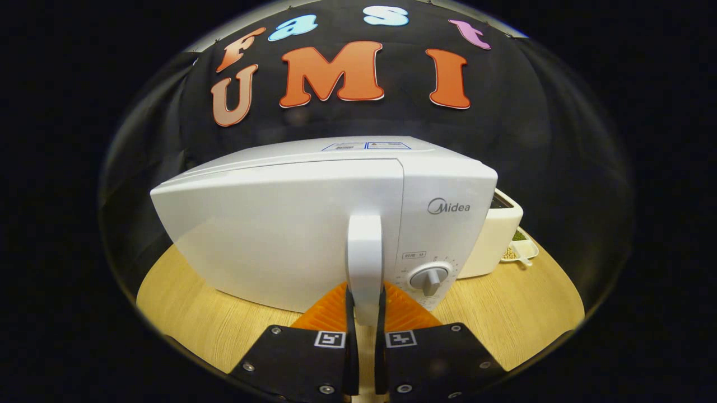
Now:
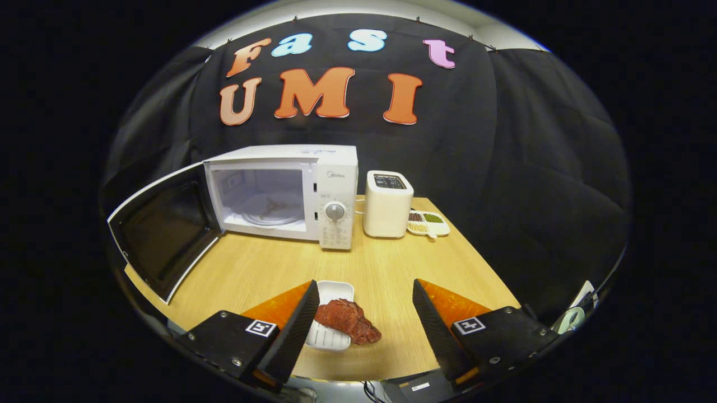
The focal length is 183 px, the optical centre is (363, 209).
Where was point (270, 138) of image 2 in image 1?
[274, 136]
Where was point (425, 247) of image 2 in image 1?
[518, 279]
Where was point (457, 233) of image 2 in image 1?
[544, 252]
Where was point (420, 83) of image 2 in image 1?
[464, 61]
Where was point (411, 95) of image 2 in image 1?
[458, 74]
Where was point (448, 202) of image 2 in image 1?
hidden
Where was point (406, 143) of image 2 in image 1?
[461, 132]
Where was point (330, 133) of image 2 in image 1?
[359, 123]
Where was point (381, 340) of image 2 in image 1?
out of view
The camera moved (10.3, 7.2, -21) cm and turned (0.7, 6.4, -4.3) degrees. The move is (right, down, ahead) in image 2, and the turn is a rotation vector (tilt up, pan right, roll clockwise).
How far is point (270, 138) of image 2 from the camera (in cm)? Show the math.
Match in image 1: (274, 136)
Lens distortion: too large to triangulate
Estimated depth ≈ 71.0 cm
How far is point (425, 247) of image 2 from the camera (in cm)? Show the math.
Match in image 1: (518, 279)
Lens distortion: too large to triangulate
Estimated depth ≈ 47.1 cm
